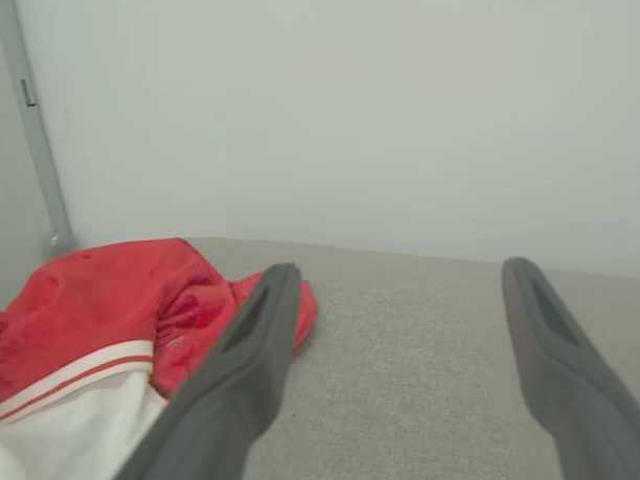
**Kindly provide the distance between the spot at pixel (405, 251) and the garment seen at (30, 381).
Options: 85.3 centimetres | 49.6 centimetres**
49.6 centimetres

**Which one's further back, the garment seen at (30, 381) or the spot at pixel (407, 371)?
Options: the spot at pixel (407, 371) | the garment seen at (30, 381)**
the spot at pixel (407, 371)

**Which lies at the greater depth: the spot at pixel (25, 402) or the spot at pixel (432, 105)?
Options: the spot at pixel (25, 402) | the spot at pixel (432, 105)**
the spot at pixel (432, 105)

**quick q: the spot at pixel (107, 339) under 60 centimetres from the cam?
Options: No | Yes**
Yes

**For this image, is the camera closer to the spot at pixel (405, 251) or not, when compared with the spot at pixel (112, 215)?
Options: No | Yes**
Yes

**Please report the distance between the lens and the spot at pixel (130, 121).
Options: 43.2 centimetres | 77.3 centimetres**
77.3 centimetres

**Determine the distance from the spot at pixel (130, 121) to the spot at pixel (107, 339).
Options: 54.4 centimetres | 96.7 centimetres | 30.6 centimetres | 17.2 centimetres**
54.4 centimetres

